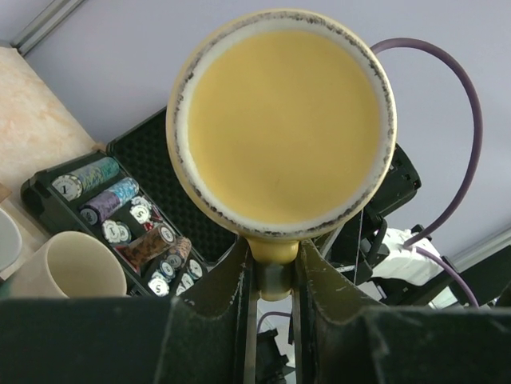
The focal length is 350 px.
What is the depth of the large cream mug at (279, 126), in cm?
8.8
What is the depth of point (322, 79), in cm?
8.6
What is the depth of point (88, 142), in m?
0.731
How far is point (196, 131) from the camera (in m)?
0.085
